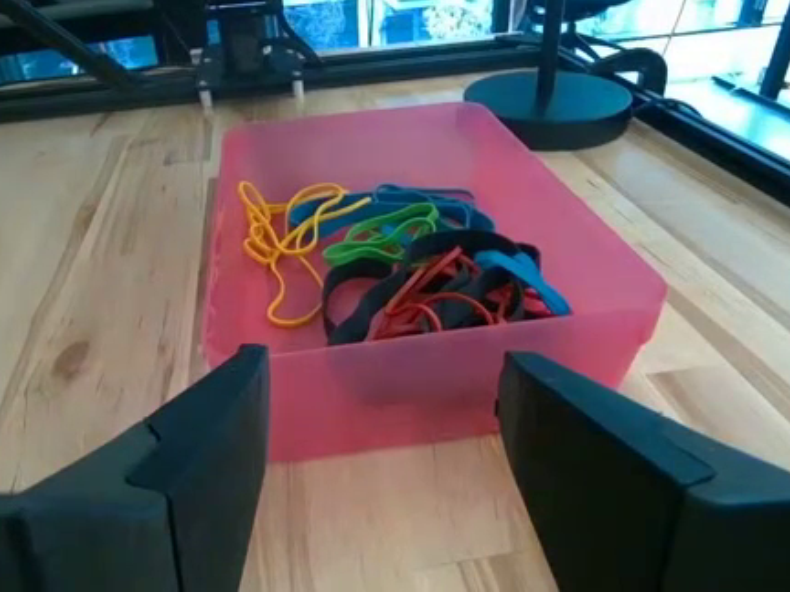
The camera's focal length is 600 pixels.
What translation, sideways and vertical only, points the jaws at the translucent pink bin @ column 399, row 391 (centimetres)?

That's 1.4 centimetres right and 7.1 centimetres down.

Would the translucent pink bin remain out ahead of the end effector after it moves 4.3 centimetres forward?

yes

